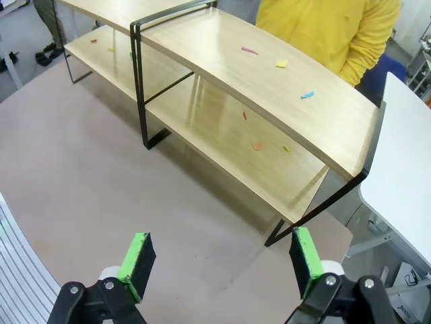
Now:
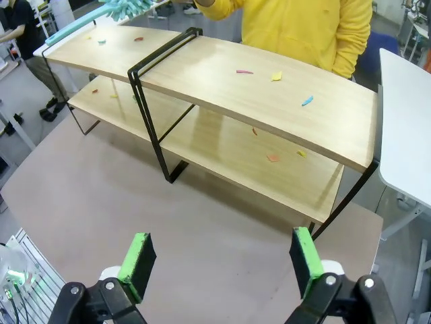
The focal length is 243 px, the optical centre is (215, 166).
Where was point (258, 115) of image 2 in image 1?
[254, 96]
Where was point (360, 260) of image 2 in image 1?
hidden
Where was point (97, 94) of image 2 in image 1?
[95, 45]
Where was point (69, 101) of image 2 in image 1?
[65, 46]
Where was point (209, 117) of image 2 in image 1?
[201, 90]
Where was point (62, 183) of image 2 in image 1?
[39, 128]
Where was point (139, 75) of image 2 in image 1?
[141, 29]
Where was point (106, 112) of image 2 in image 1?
[100, 64]
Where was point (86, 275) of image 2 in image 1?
[43, 226]
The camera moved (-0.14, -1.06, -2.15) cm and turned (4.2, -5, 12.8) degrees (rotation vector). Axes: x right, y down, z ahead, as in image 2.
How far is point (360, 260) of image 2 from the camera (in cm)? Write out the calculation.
Match in image 1: hidden, so can't triangulate
Estimated depth ≈ 51.3 cm
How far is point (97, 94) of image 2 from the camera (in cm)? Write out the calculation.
Match in image 1: (95, 45)
Lens distortion: too large to triangulate
Estimated depth ≈ 67.8 cm
